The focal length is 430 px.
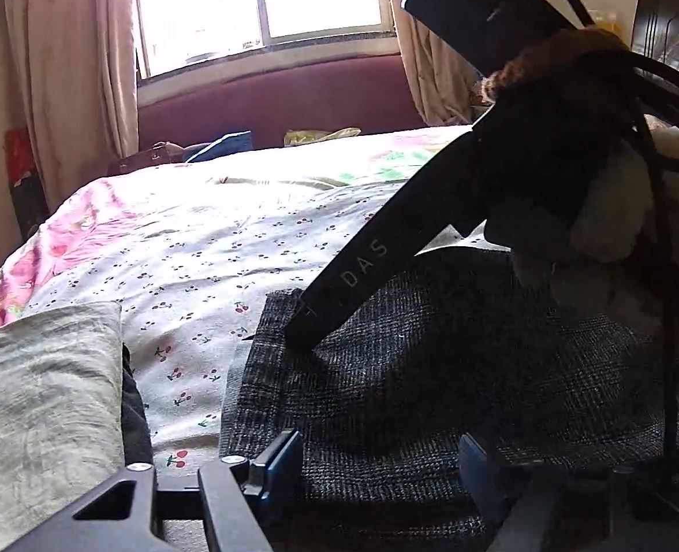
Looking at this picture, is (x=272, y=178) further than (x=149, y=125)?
No

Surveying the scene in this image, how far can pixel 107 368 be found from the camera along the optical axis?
0.196 m

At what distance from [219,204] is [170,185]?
13.36 inches

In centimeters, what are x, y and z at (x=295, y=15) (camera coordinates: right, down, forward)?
(-27.3, -146.4, 208.1)

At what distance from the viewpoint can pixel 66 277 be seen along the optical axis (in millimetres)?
472

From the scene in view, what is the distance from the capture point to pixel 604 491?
73mm

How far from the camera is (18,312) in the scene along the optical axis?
44.0 cm

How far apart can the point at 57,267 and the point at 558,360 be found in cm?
62.6

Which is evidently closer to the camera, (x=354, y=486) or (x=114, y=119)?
(x=354, y=486)

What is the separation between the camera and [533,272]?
15.7 centimetres

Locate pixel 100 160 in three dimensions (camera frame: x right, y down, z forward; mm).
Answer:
(-1173, -601, 1836)

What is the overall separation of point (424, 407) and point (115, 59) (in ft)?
7.229

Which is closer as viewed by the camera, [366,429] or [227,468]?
[227,468]

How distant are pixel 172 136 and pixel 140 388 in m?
1.981

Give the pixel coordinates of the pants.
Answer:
(492, 377)

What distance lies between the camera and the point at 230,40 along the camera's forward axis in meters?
2.096

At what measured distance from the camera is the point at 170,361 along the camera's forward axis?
276mm

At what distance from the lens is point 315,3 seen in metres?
2.068
